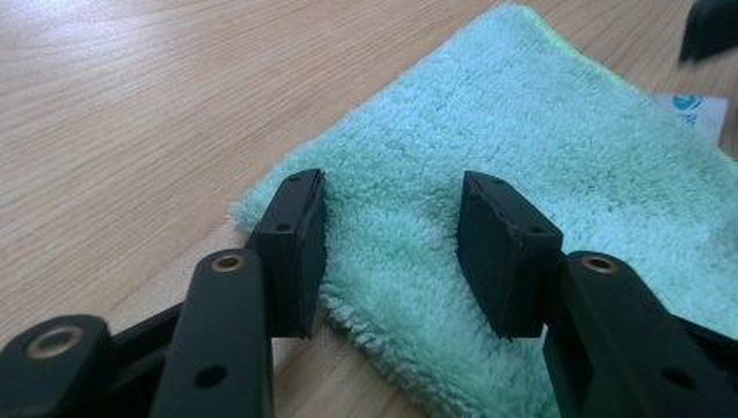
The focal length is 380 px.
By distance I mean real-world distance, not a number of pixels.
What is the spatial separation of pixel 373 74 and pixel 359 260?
0.282 feet

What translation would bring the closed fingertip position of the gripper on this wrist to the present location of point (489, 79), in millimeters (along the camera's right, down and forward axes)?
(30, -45, 12)

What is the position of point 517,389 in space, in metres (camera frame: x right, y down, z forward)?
(0.032, 0.038, 0.080)

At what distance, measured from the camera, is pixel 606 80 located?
131 mm

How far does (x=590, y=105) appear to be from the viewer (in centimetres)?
12.4

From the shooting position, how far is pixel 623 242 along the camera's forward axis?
0.339 ft

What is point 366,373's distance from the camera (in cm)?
9.8

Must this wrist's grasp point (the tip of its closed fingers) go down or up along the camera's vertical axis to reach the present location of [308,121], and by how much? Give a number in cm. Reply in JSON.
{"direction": "up", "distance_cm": 3.3}

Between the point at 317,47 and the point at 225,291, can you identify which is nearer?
the point at 225,291

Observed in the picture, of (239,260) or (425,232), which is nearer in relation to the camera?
(239,260)

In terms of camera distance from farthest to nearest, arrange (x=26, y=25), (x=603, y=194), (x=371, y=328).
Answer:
(x=26, y=25)
(x=603, y=194)
(x=371, y=328)

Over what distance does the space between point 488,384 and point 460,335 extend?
1.1 centimetres

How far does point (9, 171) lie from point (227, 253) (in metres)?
0.091

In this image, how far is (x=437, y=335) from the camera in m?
0.085

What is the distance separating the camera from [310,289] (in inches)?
3.12

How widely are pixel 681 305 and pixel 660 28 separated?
0.548 ft

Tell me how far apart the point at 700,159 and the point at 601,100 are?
33 mm

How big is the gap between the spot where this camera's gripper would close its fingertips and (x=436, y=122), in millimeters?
29

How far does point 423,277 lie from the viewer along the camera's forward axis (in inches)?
3.69

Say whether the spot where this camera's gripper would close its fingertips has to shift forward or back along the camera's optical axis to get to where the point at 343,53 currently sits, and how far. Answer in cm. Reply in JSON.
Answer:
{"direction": "forward", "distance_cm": 4.1}

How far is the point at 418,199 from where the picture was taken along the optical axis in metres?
0.103

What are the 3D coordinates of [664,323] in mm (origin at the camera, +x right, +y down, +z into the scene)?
(43, 17, 55)

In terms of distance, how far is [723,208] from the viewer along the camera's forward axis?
0.106 metres

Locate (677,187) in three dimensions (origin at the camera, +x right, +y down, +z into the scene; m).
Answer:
(0.089, -0.006, 0.108)

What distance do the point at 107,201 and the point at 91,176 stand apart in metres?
0.010

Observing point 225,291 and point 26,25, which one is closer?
point 225,291

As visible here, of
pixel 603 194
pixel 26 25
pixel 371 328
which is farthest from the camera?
pixel 26 25
